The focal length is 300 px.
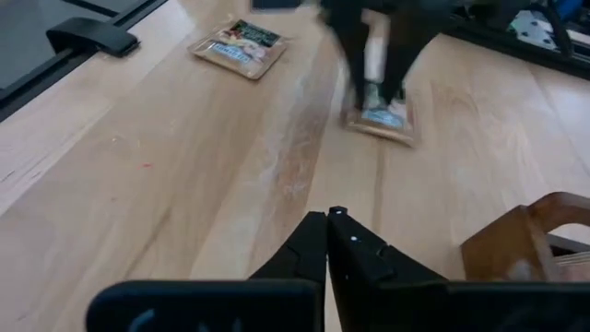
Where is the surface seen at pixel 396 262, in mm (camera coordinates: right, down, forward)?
(22, 21, 66)

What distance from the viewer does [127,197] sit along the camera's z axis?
16.1 cm

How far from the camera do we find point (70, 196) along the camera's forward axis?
154mm

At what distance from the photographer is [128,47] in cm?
23.2

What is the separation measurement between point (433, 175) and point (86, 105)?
0.24m

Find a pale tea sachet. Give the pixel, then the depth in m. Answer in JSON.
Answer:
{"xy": [383, 117], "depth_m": 0.248}

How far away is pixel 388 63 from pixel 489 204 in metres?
0.13

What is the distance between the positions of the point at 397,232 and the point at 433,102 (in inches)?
6.15

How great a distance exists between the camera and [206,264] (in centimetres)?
14.8

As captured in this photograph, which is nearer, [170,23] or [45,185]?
[45,185]

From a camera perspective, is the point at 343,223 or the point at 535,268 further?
the point at 535,268

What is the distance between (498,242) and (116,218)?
20.1 centimetres

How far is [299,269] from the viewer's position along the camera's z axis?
6.2 centimetres

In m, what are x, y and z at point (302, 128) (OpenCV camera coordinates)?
(0.005, -0.029, 0.222)

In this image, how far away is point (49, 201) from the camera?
151 millimetres

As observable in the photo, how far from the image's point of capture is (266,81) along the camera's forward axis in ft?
0.81

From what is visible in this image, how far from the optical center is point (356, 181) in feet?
0.66

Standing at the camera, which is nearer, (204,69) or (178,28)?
(204,69)
